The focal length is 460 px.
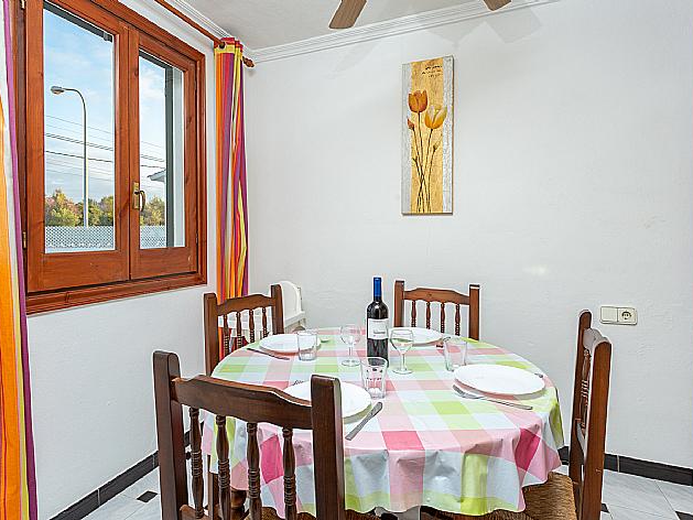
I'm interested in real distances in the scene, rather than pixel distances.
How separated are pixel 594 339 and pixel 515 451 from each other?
0.40 metres

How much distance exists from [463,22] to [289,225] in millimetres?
1587

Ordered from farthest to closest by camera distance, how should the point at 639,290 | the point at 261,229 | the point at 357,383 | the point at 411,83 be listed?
the point at 261,229 → the point at 411,83 → the point at 639,290 → the point at 357,383

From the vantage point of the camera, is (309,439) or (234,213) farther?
(234,213)

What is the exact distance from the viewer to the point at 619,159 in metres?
2.26

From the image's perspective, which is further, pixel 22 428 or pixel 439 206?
pixel 439 206

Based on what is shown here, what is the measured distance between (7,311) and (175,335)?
3.66ft

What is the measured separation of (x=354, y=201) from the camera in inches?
113

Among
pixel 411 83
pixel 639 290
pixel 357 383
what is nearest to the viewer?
pixel 357 383

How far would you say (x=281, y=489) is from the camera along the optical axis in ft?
3.41

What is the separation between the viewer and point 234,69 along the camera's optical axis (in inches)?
109

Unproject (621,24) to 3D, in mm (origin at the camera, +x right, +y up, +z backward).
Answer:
(1355, 1156, -2236)

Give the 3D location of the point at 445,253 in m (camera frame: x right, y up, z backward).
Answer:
(0.58, 0.04, -2.64)

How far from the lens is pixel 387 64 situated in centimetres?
273

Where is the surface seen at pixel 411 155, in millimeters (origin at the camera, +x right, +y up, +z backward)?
(381, 610, -2666)

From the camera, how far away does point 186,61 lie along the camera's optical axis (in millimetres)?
2654

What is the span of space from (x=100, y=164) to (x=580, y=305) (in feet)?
8.09

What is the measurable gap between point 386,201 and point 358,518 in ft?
6.04

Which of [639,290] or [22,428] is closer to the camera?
[22,428]

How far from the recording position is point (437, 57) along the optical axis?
2.60 metres

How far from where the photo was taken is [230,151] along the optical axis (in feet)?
9.15

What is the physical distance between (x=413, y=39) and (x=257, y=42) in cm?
102

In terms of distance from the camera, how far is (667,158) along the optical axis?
2.18 m
